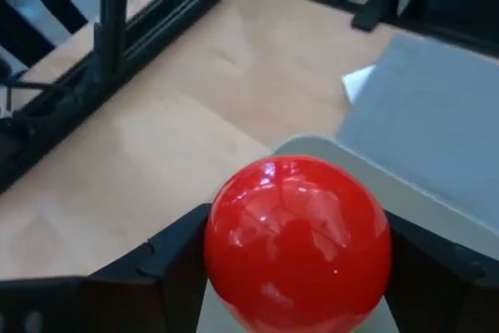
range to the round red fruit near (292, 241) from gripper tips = 4.0cm.
